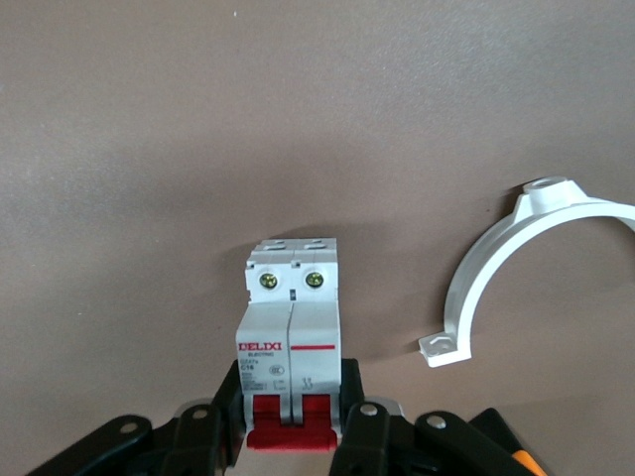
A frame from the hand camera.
depth order the white-grey breaker vs point (273,234) - farther: Point (273,234)
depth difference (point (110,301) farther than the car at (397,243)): Not in view
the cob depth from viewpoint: Cob not found
